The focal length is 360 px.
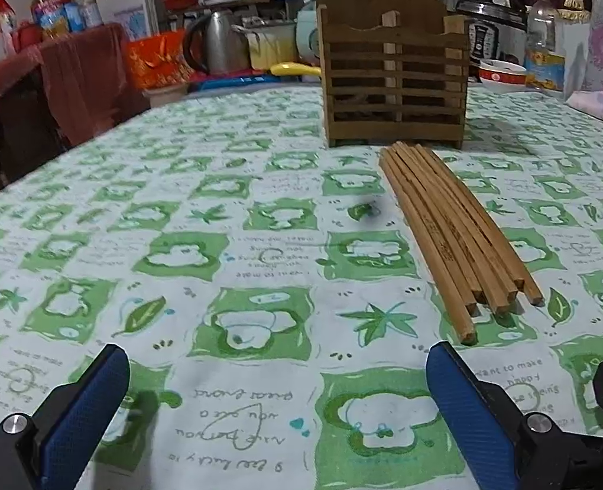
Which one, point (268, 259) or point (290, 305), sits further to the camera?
point (268, 259)

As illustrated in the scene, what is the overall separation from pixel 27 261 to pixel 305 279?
172 mm

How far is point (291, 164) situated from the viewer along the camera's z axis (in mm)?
294

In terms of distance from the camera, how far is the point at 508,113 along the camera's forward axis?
1.605 ft

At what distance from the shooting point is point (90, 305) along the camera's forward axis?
0.478ft

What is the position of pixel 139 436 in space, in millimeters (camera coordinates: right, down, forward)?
(-49, 59, 92)

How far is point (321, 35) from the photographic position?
0.29 m

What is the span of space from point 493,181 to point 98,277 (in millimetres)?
281

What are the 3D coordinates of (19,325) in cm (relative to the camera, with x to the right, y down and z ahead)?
(-13.2, 3.9, 13.0)

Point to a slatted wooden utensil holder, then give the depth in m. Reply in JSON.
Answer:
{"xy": [392, 78], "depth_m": 0.307}

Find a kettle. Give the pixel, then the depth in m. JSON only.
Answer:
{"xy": [216, 44], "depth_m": 1.001}

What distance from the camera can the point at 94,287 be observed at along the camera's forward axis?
6.21 inches

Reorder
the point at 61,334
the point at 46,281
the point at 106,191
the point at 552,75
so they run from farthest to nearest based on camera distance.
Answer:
1. the point at 552,75
2. the point at 106,191
3. the point at 46,281
4. the point at 61,334

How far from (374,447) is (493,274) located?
10.0 cm

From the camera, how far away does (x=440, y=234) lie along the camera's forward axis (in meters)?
0.19

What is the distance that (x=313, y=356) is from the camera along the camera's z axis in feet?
0.41

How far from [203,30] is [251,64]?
201 millimetres

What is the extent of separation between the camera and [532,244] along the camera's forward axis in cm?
18.3

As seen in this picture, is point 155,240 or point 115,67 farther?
point 115,67
